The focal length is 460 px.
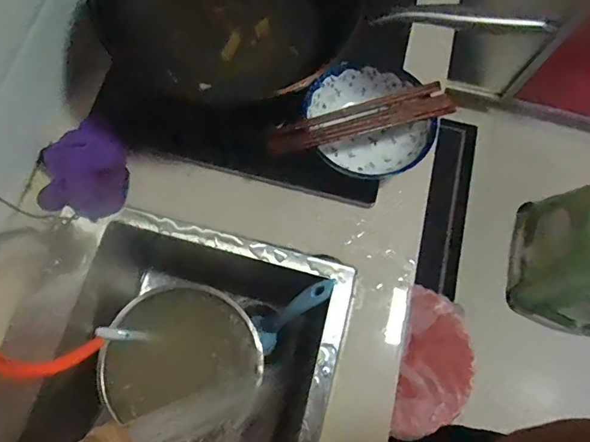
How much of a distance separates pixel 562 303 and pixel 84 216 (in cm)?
119.0

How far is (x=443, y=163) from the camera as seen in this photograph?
153.2cm

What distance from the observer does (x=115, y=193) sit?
62.5 centimetres

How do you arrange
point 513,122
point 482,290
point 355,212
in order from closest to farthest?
point 355,212 < point 513,122 < point 482,290

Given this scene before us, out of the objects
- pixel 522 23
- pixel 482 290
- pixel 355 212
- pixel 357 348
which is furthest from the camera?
pixel 482 290

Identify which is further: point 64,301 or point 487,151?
point 487,151

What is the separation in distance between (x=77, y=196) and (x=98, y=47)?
0.658ft

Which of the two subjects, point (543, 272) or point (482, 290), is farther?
point (482, 290)

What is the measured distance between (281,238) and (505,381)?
164.1 centimetres

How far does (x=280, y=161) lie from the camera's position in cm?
62.8

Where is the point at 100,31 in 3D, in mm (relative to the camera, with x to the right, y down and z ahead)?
(-251, -245, 581)

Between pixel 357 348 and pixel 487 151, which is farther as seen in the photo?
pixel 487 151

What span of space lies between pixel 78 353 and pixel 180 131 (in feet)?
1.020

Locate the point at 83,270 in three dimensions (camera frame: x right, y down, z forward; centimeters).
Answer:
(-28.0, 6.6, 59.4)

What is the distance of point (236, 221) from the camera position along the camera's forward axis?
2.214 ft

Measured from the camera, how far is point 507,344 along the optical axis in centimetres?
188.6

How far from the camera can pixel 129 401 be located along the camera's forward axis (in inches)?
25.22

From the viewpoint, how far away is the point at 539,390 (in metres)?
1.908

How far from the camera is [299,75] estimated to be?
0.591 meters

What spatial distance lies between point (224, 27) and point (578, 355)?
1.874 meters

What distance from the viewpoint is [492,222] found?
5.622 feet

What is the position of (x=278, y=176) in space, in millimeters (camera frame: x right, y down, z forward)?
(-24, -62, 638)

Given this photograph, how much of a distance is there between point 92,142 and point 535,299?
3.856ft
